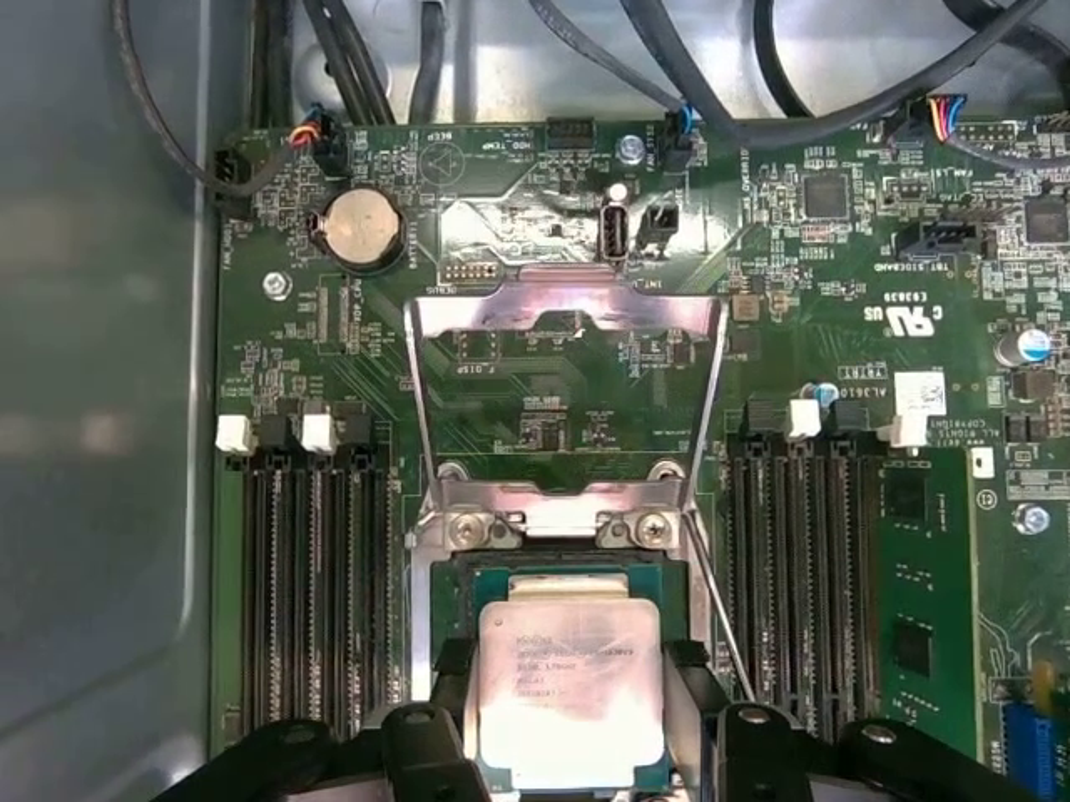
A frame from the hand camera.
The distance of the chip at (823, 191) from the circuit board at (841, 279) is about 2.4cm.
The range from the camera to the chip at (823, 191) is 17.5cm.
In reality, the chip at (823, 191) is 1.2cm wide.
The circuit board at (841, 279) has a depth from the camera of 17.3cm.
